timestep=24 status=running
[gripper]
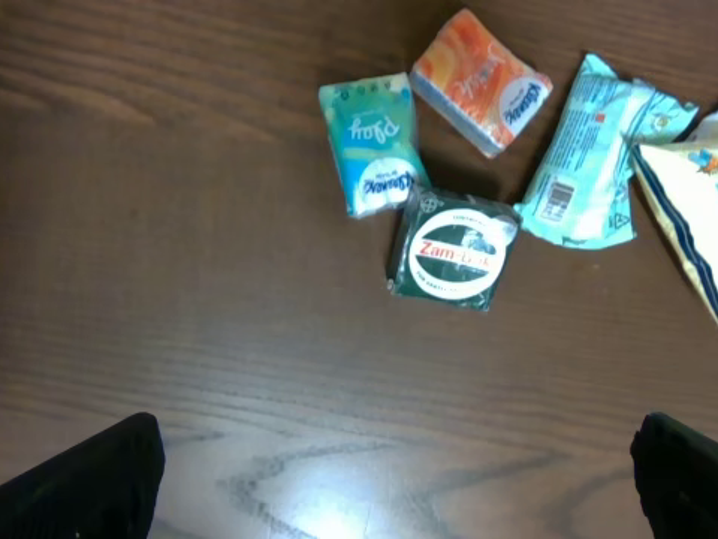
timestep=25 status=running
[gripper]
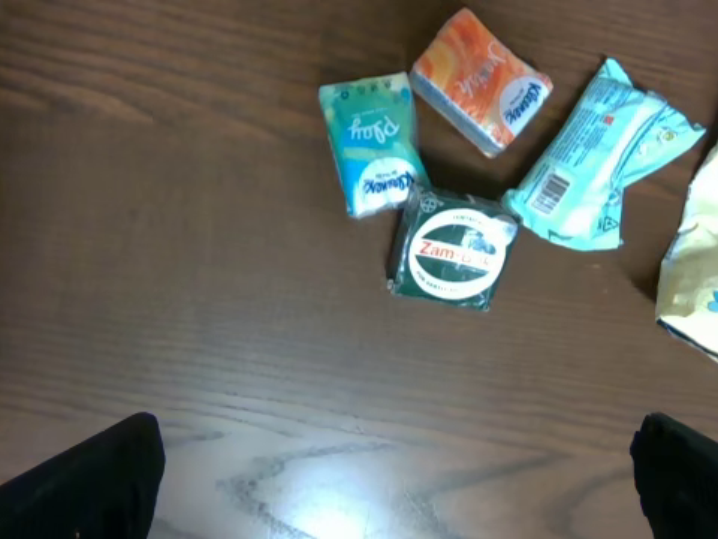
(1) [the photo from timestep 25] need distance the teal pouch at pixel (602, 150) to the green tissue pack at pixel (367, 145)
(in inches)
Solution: 5.5 in
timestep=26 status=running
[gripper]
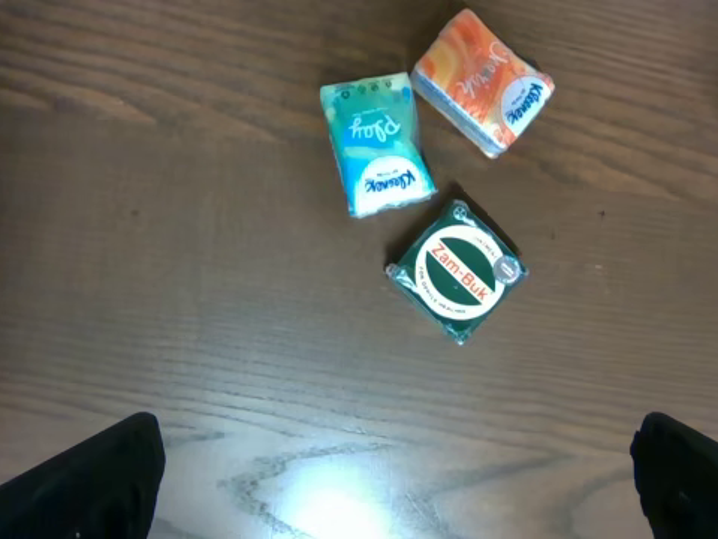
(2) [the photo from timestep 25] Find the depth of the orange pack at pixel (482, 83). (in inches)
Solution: 11.0 in
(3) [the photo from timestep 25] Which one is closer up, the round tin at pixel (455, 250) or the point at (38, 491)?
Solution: the point at (38, 491)
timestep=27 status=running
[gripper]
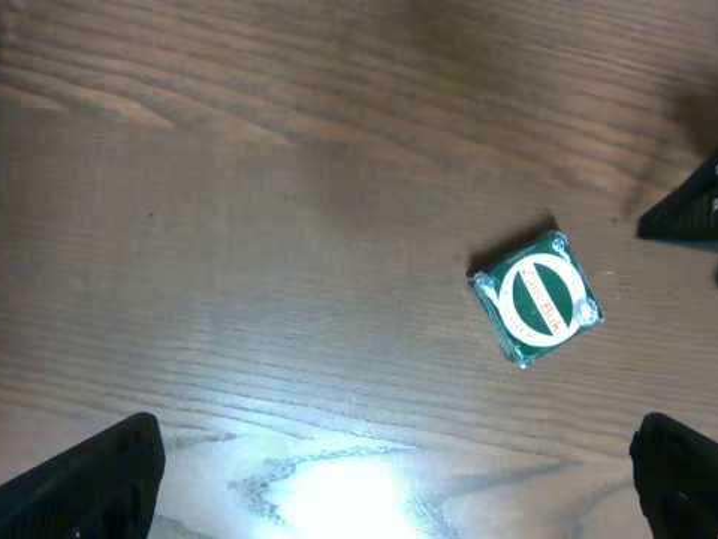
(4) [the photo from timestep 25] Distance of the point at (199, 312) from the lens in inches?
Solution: 11.9 in
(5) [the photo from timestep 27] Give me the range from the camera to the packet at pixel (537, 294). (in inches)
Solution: 11.1 in
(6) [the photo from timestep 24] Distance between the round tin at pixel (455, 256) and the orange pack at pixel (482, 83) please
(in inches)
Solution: 4.1 in
